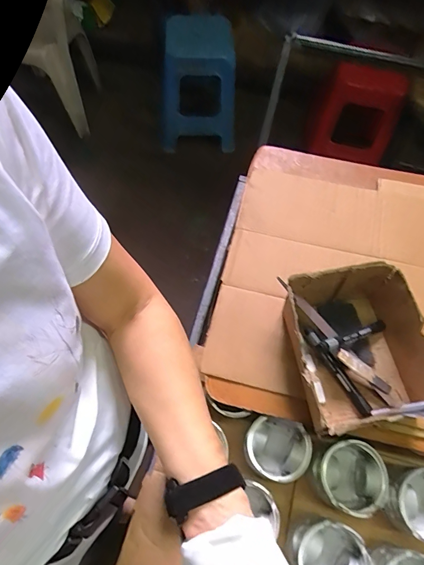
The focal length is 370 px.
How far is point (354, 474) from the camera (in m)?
0.502
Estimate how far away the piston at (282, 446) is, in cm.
56.5
